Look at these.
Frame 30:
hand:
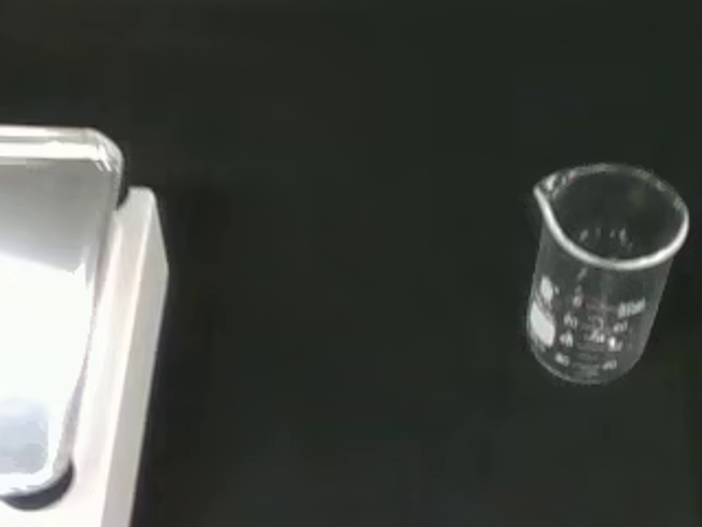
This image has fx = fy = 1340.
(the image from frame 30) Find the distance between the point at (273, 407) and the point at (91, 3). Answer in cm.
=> 26.2
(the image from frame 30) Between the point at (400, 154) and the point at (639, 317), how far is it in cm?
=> 15.4
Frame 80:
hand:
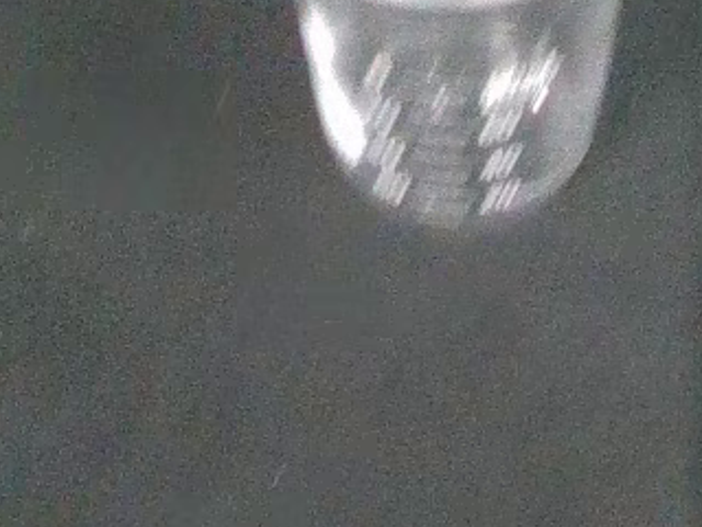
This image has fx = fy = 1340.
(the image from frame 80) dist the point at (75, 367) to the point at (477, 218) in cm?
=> 7.6
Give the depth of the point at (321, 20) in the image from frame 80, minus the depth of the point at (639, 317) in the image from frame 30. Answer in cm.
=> -31.1
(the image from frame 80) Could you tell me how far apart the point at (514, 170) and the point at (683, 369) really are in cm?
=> 4.5
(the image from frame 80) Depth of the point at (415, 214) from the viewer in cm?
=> 24.1
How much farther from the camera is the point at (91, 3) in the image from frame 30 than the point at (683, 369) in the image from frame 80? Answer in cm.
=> 45.0
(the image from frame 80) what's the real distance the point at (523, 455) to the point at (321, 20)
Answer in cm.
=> 8.0
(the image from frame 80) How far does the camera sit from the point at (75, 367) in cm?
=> 23.8
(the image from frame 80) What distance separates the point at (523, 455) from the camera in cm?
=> 22.5
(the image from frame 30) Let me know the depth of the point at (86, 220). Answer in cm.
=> 49.3
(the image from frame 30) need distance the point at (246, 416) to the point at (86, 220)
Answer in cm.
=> 9.7
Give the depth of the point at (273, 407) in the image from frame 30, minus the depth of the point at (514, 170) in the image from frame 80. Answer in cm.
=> 29.7
